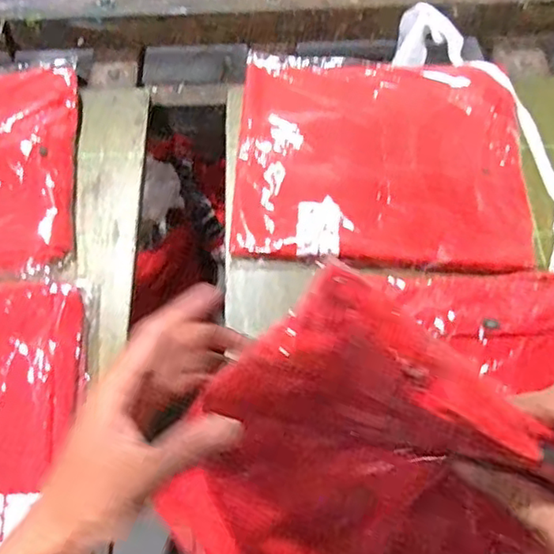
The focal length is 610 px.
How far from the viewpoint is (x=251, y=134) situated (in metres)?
0.653

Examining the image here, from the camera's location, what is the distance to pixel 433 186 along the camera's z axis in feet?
2.061

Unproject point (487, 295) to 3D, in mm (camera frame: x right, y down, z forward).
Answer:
(160, 12, 500)

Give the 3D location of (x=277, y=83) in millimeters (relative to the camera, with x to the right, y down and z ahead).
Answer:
(1, -214, 663)

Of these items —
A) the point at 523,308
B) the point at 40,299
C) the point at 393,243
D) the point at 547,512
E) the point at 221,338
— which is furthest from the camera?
the point at 393,243

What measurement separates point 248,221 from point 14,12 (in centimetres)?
38.1

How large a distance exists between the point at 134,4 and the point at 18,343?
415mm

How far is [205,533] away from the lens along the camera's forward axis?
423 mm

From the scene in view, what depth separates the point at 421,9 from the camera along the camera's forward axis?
2.255 ft

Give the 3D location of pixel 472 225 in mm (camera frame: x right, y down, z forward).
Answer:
(184, -52, 609)

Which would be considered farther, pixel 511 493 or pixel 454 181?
pixel 454 181

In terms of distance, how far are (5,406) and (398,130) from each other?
0.466 m

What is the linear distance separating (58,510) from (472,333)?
31.2cm

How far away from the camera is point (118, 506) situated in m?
0.333

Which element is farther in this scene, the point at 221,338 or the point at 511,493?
the point at 221,338

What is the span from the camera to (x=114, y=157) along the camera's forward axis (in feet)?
2.112

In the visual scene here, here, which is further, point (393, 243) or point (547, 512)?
point (393, 243)

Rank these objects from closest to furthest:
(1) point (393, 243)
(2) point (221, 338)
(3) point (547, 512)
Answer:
(3) point (547, 512)
(2) point (221, 338)
(1) point (393, 243)

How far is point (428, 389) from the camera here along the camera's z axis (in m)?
0.266

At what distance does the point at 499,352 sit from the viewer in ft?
1.560

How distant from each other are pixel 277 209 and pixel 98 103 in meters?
0.255

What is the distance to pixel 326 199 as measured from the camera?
2.029 ft

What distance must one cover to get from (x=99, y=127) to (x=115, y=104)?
38 mm
